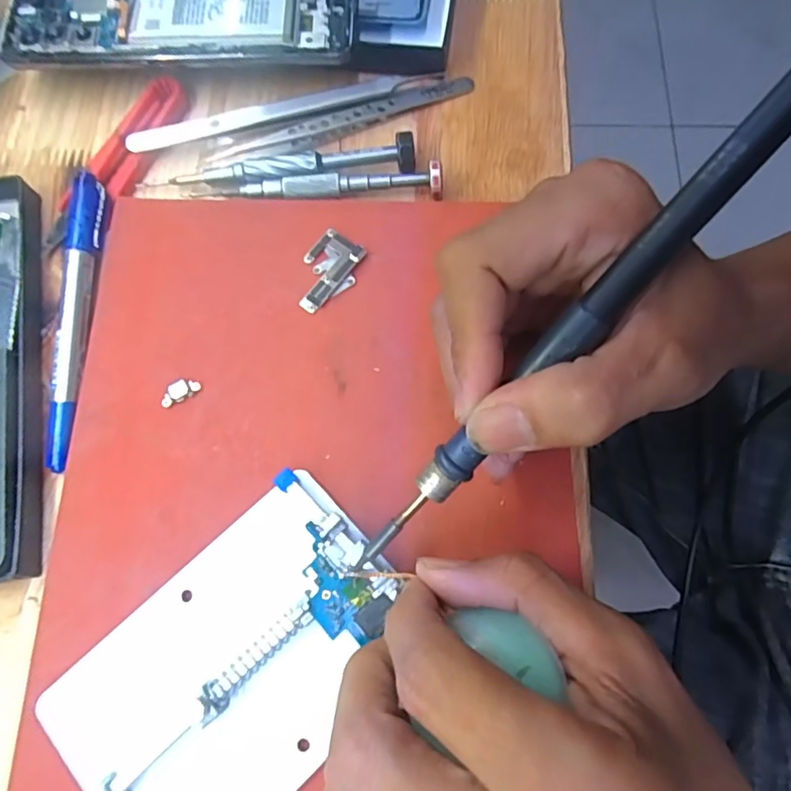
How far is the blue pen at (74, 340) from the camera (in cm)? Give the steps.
Edges: (93, 174), (49, 470)
Actual span across the view ≈ 12.4 cm
Span in the image = √((93 - 49)² + (470 - 174)²) = 299 px
Focal length ≈ 540 px
Depth = focal length · actual span / span in the image = 540 · 12.4 / 299 = 22.4 cm
